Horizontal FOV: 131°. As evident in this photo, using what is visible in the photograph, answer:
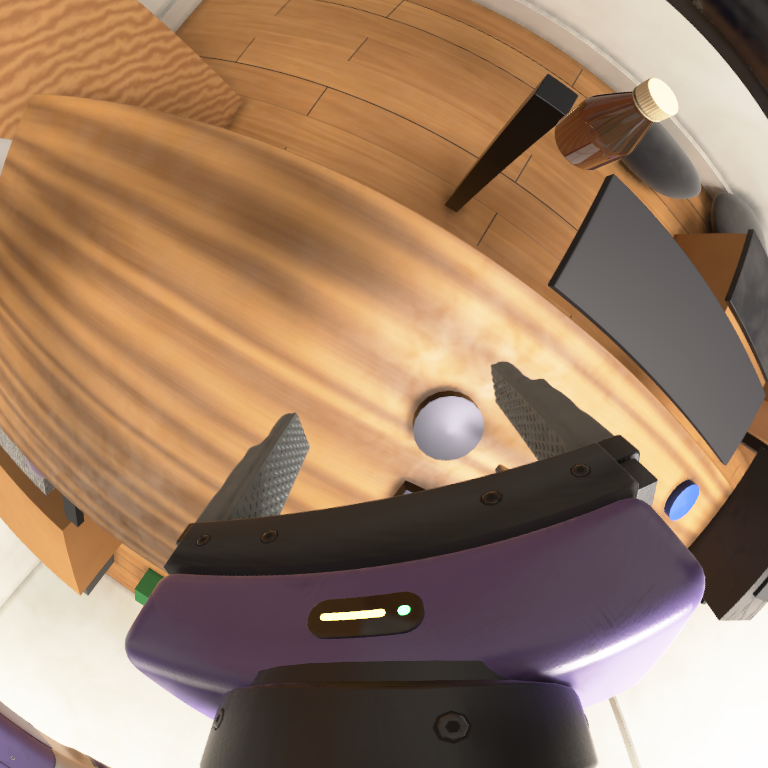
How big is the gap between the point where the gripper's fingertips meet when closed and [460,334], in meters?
0.139

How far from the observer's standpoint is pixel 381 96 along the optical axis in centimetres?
79.9

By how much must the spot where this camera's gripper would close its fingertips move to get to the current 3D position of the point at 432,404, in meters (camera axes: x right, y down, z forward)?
(0.037, 0.005, 0.116)

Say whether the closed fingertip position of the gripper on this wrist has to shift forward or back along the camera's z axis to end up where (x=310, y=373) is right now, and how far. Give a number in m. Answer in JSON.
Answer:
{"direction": "forward", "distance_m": 0.125}

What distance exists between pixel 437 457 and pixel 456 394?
2.56 inches

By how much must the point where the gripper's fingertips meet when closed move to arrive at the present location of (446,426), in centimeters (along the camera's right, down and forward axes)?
(5.1, 2.6, 11.8)

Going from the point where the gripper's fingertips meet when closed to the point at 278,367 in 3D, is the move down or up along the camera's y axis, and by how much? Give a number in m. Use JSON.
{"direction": "up", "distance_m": 0.029}

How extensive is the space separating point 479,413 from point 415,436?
0.209 feet

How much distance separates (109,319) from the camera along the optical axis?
29.5 cm

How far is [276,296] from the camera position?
28.8 cm

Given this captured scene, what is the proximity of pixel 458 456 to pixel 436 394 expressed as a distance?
2.60 inches

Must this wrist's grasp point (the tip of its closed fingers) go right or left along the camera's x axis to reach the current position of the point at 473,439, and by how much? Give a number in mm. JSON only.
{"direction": "right", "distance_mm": 79}

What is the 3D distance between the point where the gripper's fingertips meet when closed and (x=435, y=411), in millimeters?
124

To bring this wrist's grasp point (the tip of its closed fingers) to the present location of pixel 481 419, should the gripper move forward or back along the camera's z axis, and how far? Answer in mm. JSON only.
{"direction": "forward", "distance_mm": 119}

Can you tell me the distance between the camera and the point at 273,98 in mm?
796

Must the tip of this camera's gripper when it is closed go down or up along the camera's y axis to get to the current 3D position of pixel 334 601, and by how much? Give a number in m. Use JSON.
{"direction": "down", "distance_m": 0.022}

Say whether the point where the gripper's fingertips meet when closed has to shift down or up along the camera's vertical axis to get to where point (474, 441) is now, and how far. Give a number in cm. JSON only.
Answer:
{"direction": "down", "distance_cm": 4.2}

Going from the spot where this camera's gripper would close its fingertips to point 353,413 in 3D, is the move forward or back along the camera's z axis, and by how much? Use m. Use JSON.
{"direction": "forward", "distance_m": 0.137}

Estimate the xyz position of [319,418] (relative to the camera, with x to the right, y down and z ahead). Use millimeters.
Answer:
(-63, 34, 325)

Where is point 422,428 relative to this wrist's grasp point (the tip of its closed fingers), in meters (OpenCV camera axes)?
(0.029, 0.028, 0.123)
